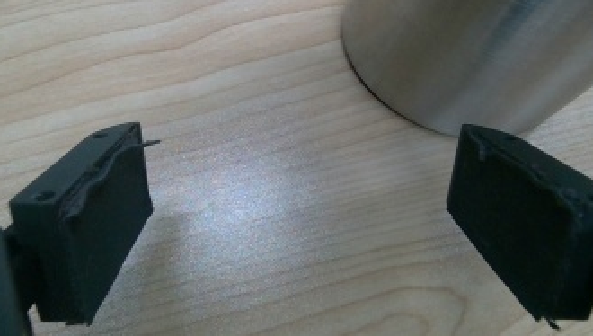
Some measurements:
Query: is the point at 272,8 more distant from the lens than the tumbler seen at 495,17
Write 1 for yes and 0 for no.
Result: 1
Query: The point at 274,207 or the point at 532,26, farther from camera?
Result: The point at 274,207.
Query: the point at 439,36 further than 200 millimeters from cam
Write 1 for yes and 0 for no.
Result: 0
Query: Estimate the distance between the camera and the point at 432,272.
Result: 119 millimeters.
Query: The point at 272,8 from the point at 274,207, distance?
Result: 85 millimeters.
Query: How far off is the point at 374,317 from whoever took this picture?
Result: 111 millimeters.
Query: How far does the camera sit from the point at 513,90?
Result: 112 millimeters.
